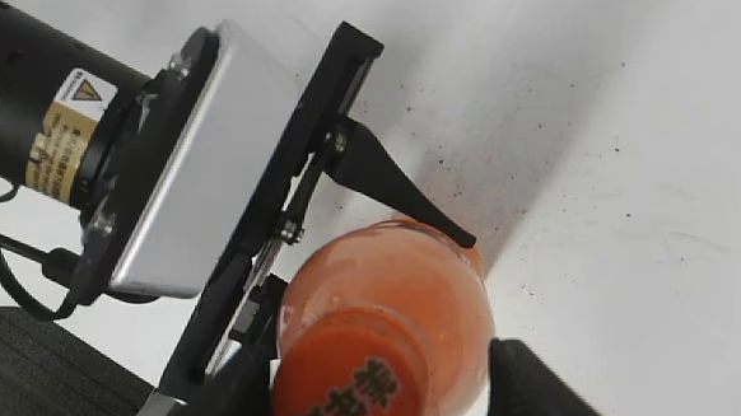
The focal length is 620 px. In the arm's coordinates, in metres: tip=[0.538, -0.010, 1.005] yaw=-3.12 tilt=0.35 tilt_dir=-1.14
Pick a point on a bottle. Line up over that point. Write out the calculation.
Bottle: pixel (386, 328)
Spot straight below the gripper: (381, 390)
Offset right in the image ≈ 0.001 m
Offset up in the image ≈ 0.013 m
Image right, in the arm's axes = (cos(yaw), sin(yaw)) = (cos(-3.12), sin(-3.12)) = (-1.000, -0.022)
Image up, in the arm's axes = (-sin(yaw), cos(yaw)) = (0.022, -1.000)
Move = offset right * image right + offset up * image up = 0.001 * (-1.000, -0.022) + 0.013 * (0.022, -1.000) = (-0.001, -0.013) m
Goal = tip + move = (0.538, -0.010) + (-0.001, -0.013) = (0.537, -0.023) m
Length of the move = sqrt((-0.001)^2 + (-0.013)^2) = 0.013 m
Lined up before the move (within 0.02 m)? 0.013 < 0.02, so yes
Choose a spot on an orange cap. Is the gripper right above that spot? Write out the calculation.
Orange cap: pixel (352, 378)
Spot straight below the gripper: (381, 390)
Offset right in the image ≈ -0.005 m
Offset up in the image ≈ 0.004 m
Image right, in the arm's axes = (cos(yaw), sin(yaw)) = (cos(-3.12), sin(-3.12)) = (-1.000, -0.022)
Image up, in the arm's axes = (-sin(yaw), cos(yaw)) = (0.022, -1.000)
Move = offset right * image right + offset up * image up = -0.005 * (-1.000, -0.022) + 0.004 * (0.022, -1.000) = (0.005, -0.004) m
Goal = tip + move = (0.538, -0.010) + (0.005, -0.004) = (0.543, -0.014) m
Length of the move = sqrt(0.005^2 + (-0.004)^2) = 0.006 m
Lined up (within 0.02 m)? 0.006 < 0.02, so yes
